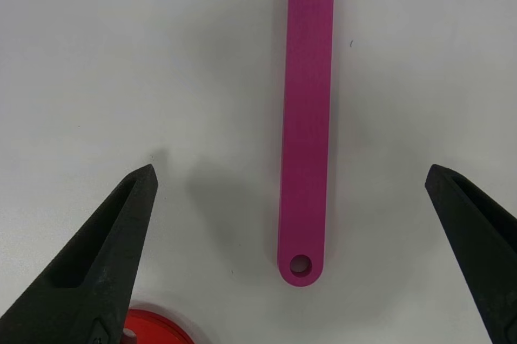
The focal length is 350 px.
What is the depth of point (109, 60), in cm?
15.0
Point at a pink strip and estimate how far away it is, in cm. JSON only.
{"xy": [310, 227], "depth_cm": 13.8}
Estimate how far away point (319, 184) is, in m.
0.138
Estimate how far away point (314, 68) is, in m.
0.137
